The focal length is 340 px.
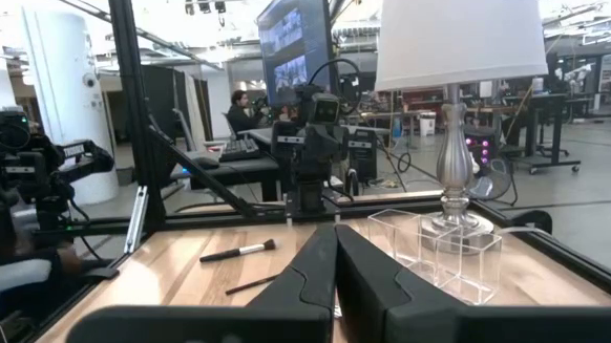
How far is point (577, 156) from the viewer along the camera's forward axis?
15.571 feet

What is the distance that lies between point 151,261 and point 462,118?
60.2cm

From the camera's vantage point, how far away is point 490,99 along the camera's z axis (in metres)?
4.47

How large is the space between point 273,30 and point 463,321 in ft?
4.79

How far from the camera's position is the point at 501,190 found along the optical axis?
3277 millimetres

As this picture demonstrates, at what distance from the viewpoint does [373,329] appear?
65 mm

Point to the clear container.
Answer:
(442, 250)

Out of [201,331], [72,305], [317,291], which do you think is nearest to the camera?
[201,331]

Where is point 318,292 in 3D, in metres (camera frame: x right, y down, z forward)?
(0.002, 0.022, 0.062)

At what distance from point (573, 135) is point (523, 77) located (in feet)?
20.10

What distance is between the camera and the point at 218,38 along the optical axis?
4833 millimetres

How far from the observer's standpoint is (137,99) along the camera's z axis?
2.307 ft

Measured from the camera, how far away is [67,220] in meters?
0.78

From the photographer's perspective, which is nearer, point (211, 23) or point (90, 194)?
point (90, 194)

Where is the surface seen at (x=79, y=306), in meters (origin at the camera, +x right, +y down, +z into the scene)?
(-0.326, 0.195, 0.477)

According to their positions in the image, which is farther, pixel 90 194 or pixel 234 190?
pixel 90 194

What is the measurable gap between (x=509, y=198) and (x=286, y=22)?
3.12 meters

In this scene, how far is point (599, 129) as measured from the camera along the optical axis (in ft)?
16.84
